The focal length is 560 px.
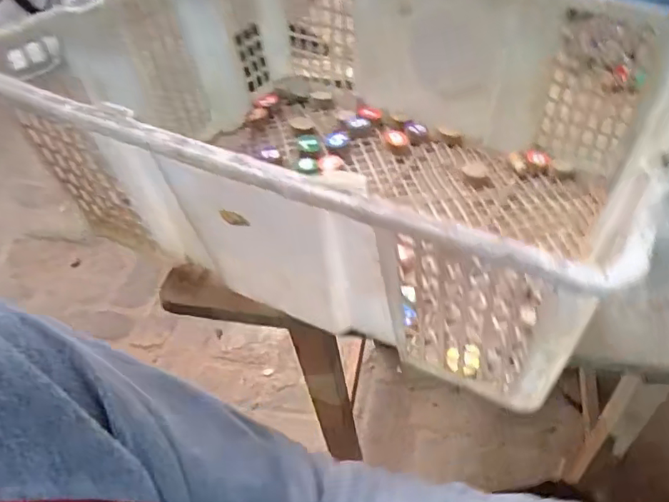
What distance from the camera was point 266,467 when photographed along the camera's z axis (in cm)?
34.1

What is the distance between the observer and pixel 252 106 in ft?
2.18

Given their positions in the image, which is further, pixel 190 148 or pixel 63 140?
pixel 63 140

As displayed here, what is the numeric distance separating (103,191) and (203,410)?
213 mm

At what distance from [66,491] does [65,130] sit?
277 mm

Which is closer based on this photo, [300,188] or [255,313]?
[300,188]

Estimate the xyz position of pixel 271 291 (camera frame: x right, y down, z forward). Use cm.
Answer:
(-4.5, 3.2, 43.7)

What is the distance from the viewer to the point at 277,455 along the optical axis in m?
0.35

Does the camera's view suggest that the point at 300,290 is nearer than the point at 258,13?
Yes

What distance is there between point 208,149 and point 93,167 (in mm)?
147

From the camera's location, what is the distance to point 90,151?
1.370ft

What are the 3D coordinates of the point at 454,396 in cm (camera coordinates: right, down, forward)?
(27.3, 33.1, 122.9)

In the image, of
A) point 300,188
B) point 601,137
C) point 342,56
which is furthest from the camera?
point 342,56

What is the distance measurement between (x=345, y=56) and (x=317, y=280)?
0.37 metres

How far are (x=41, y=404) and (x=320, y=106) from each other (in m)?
0.53

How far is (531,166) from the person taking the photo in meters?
0.56

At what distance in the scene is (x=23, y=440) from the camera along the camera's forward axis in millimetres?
198

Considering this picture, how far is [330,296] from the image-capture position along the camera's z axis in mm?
410

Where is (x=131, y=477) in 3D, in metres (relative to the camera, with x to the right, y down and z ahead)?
(-0.077, 0.088, 0.228)

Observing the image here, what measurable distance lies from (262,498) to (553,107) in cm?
44.5

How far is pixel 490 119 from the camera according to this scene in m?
0.61

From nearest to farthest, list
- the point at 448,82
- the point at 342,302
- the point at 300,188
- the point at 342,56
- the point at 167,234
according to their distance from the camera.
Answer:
the point at 300,188 → the point at 342,302 → the point at 167,234 → the point at 448,82 → the point at 342,56

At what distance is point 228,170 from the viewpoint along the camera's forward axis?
0.32m
